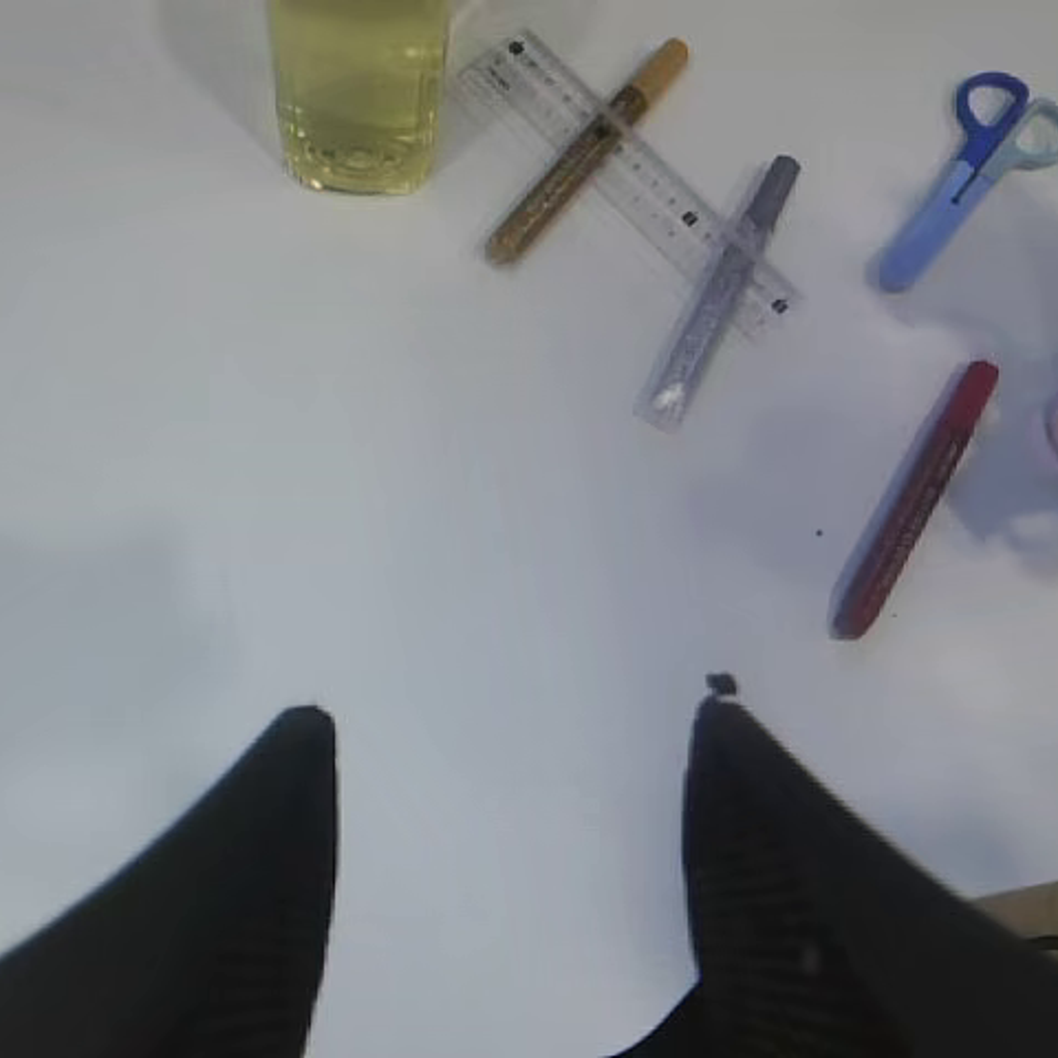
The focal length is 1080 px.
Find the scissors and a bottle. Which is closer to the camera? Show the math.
Scissors: at (999, 144), depth: about 47.1 cm
Bottle: at (355, 60), depth: about 35.6 cm
Compare the depths: 35.6 < 47.1
Closer to the camera: bottle
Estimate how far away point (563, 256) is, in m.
0.43
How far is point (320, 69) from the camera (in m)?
0.36
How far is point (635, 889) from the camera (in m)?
0.37
